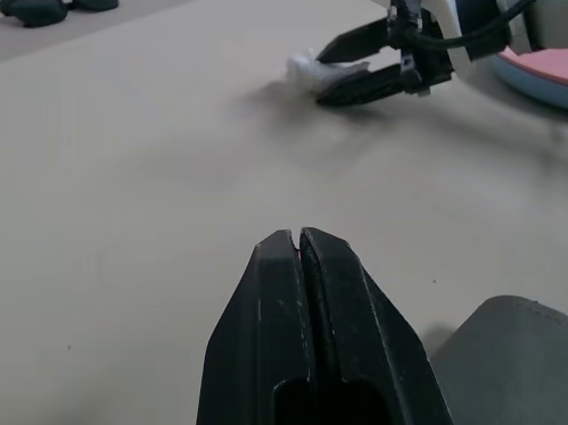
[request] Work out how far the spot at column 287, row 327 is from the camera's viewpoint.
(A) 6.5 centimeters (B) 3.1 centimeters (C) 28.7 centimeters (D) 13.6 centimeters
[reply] (A)
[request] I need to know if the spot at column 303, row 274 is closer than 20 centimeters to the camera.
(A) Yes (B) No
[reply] (A)
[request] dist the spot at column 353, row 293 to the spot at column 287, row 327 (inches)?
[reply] 0.5 inches
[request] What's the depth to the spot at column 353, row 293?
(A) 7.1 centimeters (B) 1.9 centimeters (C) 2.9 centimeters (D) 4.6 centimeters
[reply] (A)
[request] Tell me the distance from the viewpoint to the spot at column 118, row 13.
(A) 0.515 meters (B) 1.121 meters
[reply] (A)
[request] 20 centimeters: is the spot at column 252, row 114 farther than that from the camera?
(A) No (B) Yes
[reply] (B)
